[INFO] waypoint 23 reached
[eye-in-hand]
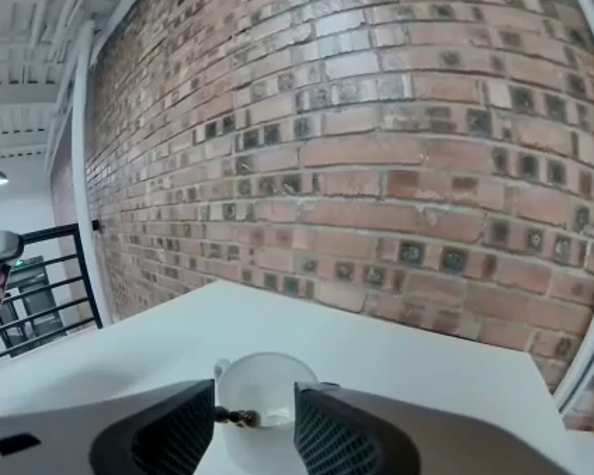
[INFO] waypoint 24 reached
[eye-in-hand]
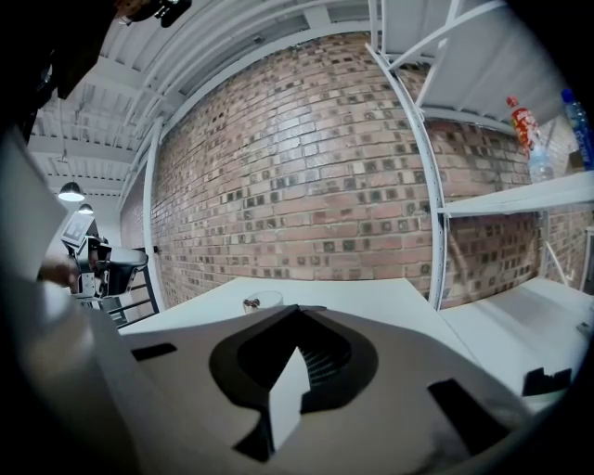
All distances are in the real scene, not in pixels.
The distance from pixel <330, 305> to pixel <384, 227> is 35.6 centimetres.
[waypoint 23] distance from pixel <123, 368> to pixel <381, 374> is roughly 39.5 centimetres
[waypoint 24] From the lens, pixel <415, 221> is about 44.6 centimetres away.
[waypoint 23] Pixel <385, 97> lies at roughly 38.1 centimetres from the camera.
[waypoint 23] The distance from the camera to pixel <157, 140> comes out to 71.4 centimetres.
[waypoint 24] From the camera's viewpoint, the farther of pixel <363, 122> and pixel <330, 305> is pixel <363, 122>.
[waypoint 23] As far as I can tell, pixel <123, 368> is 21.3 centimetres from the camera.
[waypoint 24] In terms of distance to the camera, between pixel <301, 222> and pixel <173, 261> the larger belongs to pixel <173, 261>.
